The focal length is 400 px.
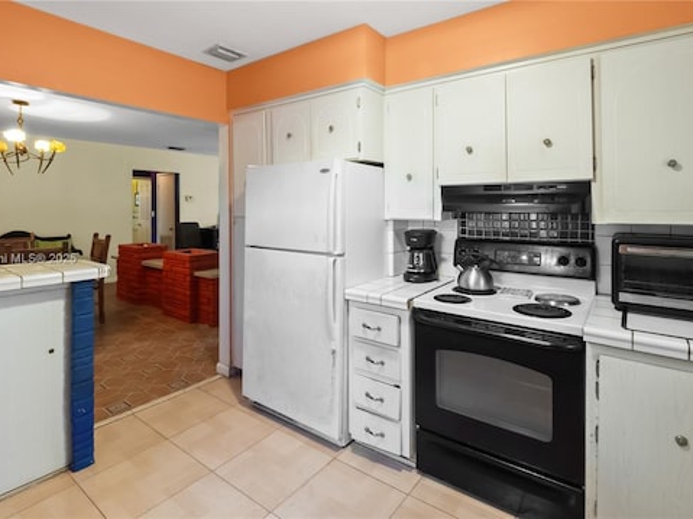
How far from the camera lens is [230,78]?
3.23 meters

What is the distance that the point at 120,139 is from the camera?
6620mm

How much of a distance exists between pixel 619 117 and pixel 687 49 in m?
0.33

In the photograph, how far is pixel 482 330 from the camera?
70.7 inches

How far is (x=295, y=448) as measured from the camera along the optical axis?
2.33 metres

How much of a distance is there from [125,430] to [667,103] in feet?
11.0

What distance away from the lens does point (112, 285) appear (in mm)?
7316

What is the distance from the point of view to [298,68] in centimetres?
277

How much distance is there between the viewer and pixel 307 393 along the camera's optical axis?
239cm

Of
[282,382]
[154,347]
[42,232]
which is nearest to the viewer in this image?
[282,382]

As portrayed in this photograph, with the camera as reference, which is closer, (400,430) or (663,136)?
(663,136)

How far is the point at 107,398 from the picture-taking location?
2.95 m

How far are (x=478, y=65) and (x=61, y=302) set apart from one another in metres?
2.53

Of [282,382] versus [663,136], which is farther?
[282,382]

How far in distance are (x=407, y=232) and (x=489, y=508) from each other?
4.97ft

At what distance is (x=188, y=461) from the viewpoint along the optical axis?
2212mm

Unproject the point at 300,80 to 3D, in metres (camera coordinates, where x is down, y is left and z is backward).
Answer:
(-1.24, 0.32, -2.77)

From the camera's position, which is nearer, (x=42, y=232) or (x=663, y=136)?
(x=663, y=136)

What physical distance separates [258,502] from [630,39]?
8.92ft

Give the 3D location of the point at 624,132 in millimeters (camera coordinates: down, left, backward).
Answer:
(-564, -1231, -1750)

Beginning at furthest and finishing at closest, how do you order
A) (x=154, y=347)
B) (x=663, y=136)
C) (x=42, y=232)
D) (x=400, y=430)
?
1. (x=42, y=232)
2. (x=154, y=347)
3. (x=400, y=430)
4. (x=663, y=136)

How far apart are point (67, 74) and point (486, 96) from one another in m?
2.44

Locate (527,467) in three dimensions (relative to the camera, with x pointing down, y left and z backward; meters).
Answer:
(0.91, -0.79, -1.73)
